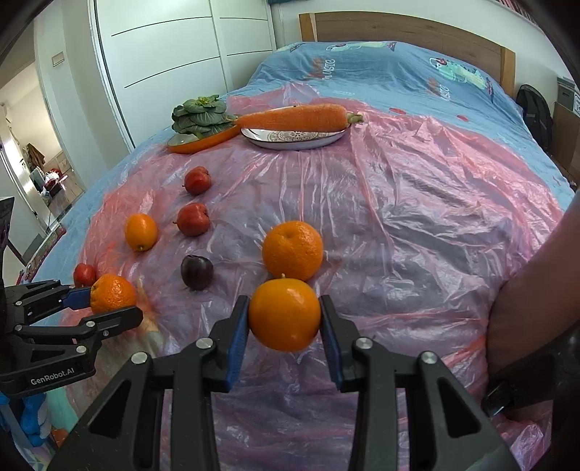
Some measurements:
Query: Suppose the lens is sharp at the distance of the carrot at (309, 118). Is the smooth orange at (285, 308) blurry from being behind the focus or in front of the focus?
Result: in front of the focus
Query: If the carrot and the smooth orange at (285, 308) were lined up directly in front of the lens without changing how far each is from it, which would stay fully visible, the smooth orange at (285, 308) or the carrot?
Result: the smooth orange
